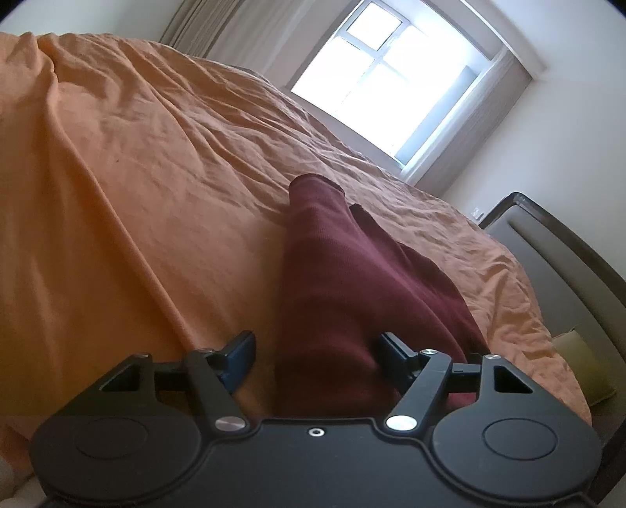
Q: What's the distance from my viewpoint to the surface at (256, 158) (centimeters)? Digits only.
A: 35
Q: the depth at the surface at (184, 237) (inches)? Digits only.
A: 7
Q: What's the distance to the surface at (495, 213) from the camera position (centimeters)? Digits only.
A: 174
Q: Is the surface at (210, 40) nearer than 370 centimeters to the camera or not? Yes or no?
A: Yes.
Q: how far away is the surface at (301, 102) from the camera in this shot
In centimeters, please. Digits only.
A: 240
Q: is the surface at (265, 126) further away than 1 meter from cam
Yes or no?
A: No.
